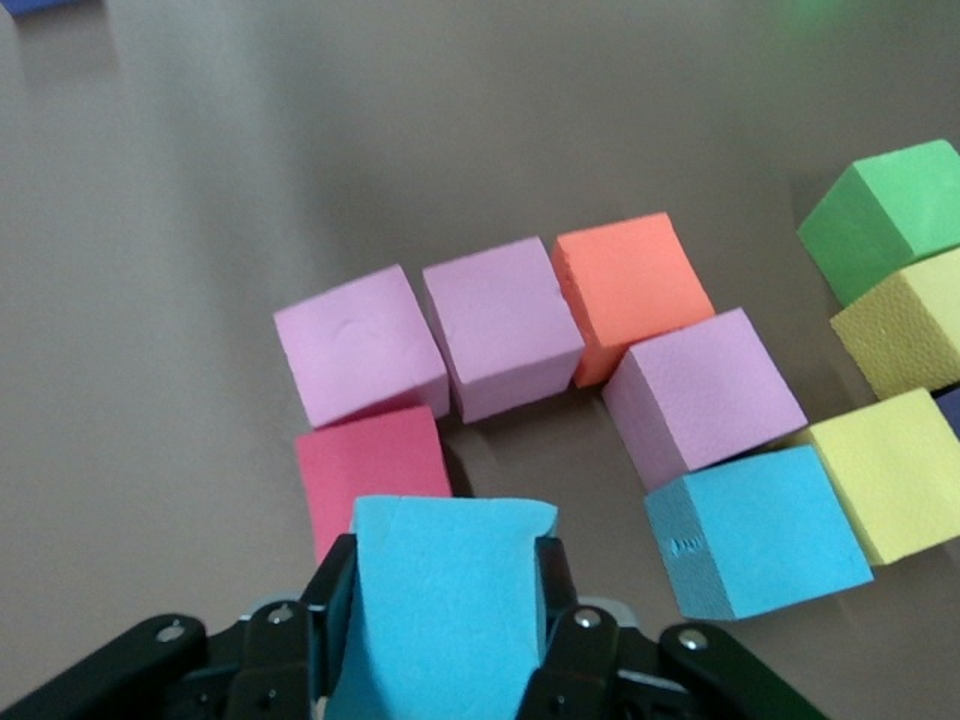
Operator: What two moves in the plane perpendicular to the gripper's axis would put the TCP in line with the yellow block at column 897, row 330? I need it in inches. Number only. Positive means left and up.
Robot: [-8.8, 2.7]
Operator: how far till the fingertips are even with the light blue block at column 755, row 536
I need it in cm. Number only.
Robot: 7.0
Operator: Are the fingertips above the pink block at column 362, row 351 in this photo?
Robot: no
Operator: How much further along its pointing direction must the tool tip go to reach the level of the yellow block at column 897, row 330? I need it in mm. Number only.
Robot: 139
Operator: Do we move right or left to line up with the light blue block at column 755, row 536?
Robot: right
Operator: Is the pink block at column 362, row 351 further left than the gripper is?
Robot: yes
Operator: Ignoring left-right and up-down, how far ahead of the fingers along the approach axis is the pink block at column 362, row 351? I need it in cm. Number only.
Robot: 10.0
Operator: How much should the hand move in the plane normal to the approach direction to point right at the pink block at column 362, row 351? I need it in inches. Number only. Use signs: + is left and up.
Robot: [1.7, 2.4]
